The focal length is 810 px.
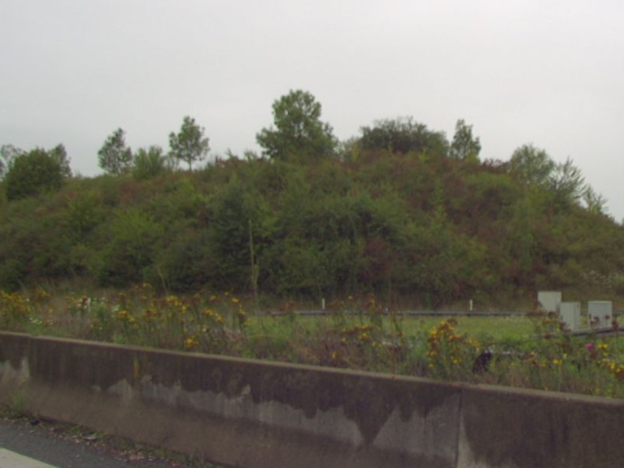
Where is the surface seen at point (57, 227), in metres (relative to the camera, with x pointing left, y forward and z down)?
(22.84, 74.71, -0.52)

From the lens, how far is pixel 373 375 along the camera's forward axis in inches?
243

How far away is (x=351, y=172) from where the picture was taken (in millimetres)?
71969

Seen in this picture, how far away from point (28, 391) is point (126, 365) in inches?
73.5

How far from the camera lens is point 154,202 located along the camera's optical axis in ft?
239

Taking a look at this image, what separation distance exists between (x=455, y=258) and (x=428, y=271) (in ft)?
9.52

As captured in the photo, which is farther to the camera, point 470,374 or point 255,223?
point 255,223

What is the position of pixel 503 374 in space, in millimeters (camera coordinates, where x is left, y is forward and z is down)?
(-1288, 5373, 918)

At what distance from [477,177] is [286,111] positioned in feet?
62.3

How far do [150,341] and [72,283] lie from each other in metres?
62.0

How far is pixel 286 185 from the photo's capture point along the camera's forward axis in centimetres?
6793

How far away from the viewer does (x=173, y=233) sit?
63.8 meters

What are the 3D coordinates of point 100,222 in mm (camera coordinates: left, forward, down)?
(18607, 73189, -945)

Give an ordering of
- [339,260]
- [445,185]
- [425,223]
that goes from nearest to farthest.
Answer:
[339,260] < [425,223] < [445,185]

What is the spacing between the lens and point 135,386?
729 centimetres

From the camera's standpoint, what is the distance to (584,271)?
64.1 metres

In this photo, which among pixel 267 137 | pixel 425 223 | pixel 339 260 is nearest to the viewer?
pixel 339 260

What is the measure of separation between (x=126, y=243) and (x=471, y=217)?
28286mm

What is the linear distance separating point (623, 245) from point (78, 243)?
47.1 metres

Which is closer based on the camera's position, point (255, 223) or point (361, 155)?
point (255, 223)

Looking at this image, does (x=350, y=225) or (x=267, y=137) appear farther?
(x=267, y=137)

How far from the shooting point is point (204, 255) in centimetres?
5853

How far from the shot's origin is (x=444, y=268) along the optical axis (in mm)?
57032
